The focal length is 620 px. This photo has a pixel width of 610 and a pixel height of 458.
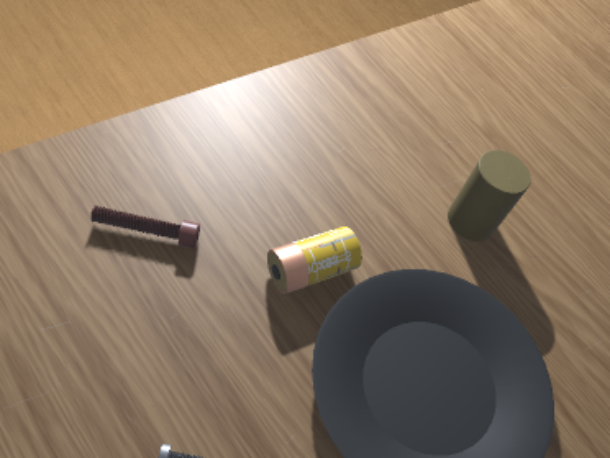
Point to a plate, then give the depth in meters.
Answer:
(433, 389), 0.419 meters

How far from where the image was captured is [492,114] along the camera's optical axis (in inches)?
23.77

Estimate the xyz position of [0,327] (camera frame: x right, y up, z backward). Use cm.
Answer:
(-18.9, -6.3, -39.8)

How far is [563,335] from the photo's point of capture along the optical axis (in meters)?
0.470

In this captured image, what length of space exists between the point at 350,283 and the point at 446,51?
308 mm

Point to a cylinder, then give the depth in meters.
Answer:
[489, 196], 0.463 meters

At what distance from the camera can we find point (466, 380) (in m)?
0.428

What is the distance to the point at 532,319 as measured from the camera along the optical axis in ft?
1.553

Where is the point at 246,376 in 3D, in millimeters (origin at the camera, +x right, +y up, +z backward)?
(-38, -98, -406)

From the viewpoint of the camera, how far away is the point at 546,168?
575 mm

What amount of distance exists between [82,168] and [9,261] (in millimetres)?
91

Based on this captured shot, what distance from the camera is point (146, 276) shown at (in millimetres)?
436

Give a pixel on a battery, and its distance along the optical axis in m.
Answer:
[314,260], 0.431 m

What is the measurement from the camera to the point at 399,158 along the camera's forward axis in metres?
0.546

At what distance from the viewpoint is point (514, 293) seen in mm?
485
